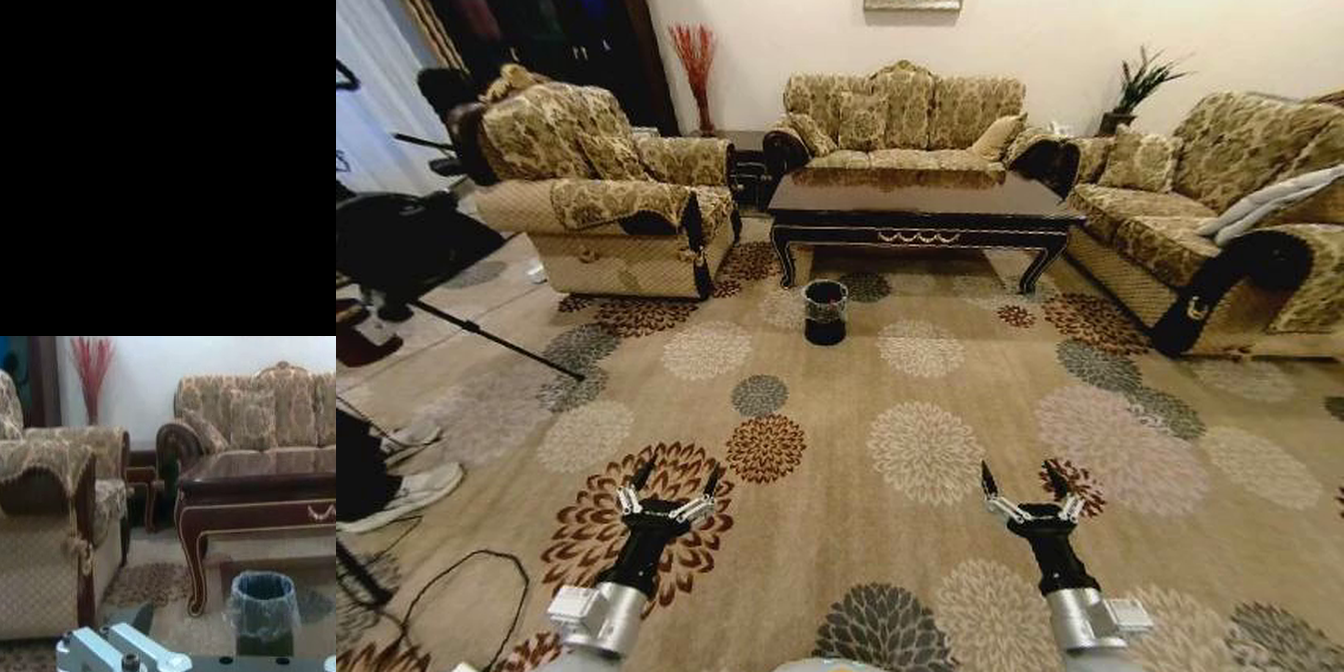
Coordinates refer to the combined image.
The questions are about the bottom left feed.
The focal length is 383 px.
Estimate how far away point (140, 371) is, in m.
3.61
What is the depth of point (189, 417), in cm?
296.7
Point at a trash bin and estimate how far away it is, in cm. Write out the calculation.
Pixel: (264, 607)
Opposite edges: (230, 613), (298, 613)
Size in the image = 298 - 230 = 68 px
True size ≈ 23.3 cm
Distance from the camera = focal length × true size / size in the image = 383 × 23.3 / 68 = 131.2 cm
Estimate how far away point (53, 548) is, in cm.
153.5
